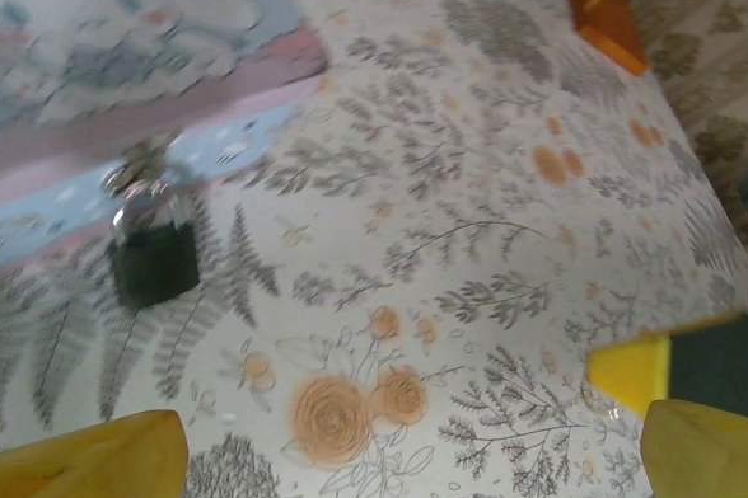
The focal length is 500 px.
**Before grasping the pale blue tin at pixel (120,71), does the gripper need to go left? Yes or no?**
yes

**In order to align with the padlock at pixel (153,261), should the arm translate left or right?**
left

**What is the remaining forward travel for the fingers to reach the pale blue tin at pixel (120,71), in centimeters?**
9

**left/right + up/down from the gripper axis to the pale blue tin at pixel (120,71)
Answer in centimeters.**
left 9, up 6

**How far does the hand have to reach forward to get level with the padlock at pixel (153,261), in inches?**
4

